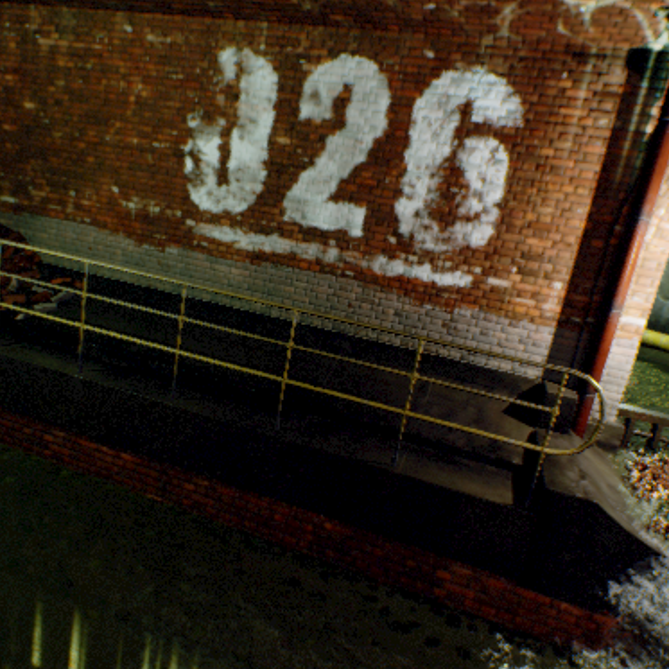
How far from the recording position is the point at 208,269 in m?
8.25

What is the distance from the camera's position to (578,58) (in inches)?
261

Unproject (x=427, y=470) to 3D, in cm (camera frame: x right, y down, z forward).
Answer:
(89, 134, 567)

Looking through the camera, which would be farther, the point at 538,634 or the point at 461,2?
the point at 461,2

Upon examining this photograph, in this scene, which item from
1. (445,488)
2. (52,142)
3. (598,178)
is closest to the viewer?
(445,488)

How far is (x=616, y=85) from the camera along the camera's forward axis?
658 centimetres

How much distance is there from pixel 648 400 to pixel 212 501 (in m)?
8.86

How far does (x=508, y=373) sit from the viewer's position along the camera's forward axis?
23.9ft

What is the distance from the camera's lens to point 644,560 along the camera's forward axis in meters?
5.00

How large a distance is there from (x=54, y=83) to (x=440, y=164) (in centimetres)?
589

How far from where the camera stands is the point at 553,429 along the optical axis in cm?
673

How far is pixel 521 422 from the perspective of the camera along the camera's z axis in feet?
22.5

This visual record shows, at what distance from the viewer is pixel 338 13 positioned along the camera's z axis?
6939 mm

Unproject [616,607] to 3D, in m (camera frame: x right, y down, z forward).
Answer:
(2.43, 2.38, 5.12)

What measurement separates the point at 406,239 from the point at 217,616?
5078mm

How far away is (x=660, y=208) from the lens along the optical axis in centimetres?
654

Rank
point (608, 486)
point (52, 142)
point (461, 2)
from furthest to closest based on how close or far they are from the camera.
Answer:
point (52, 142) → point (461, 2) → point (608, 486)

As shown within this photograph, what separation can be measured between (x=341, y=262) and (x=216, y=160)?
90.2 inches

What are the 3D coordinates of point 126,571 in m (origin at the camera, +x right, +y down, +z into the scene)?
(-2.53, 2.87, 6.70)

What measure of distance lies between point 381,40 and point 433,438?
481 centimetres

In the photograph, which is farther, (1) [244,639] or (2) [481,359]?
(2) [481,359]

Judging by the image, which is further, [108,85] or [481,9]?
[108,85]

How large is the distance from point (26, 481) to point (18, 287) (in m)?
3.28
